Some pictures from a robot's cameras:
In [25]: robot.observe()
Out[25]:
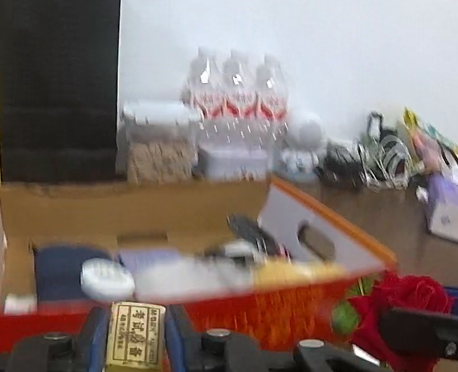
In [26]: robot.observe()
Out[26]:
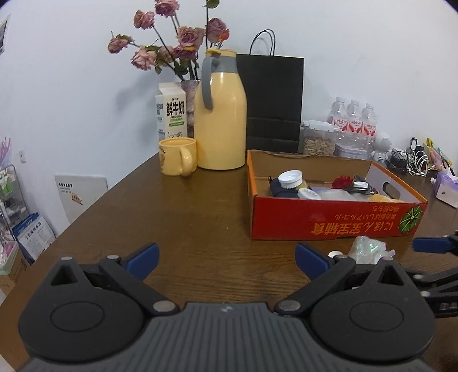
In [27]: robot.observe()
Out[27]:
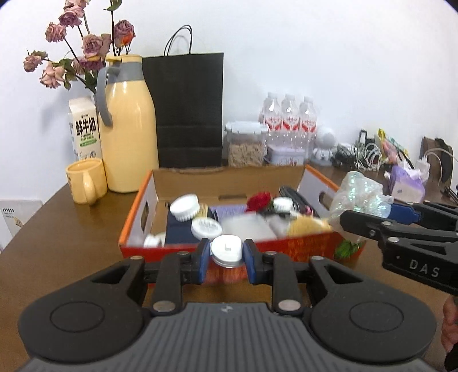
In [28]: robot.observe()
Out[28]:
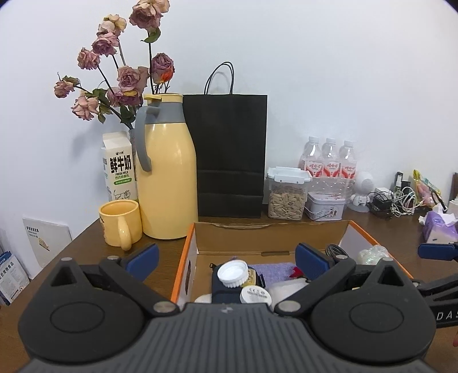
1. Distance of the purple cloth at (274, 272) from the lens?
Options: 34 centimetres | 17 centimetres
34 centimetres
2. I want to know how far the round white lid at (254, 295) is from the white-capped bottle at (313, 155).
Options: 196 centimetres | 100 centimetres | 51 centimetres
51 centimetres
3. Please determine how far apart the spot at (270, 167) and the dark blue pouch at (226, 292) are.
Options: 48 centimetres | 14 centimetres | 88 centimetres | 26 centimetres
48 centimetres
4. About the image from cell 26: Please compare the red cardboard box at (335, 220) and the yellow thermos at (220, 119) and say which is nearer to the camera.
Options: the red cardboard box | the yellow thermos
the red cardboard box
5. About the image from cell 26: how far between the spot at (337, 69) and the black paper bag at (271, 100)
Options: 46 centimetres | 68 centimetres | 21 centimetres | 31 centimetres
31 centimetres
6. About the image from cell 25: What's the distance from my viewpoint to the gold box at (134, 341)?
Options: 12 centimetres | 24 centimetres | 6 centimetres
12 centimetres
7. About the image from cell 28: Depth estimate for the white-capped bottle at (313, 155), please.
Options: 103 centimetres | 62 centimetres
62 centimetres
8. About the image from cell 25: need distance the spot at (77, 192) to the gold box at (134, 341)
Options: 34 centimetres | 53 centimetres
34 centimetres
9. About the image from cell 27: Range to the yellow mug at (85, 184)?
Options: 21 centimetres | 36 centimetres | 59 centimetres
36 centimetres
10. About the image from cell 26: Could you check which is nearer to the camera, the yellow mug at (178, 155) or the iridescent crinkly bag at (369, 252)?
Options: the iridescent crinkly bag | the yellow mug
the iridescent crinkly bag
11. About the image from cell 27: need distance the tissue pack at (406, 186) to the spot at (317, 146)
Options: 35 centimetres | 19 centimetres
35 centimetres
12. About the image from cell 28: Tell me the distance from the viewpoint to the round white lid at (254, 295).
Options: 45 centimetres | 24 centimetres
24 centimetres
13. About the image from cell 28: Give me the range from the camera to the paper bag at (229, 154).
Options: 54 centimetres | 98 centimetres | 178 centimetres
54 centimetres
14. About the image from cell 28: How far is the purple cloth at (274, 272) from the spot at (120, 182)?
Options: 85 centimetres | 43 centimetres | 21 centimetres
43 centimetres
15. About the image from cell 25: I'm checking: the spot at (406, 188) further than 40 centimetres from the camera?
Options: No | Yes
Yes
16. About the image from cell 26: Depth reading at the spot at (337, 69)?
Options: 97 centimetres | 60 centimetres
60 centimetres
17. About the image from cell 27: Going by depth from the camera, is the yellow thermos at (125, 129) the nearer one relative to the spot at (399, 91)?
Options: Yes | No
Yes
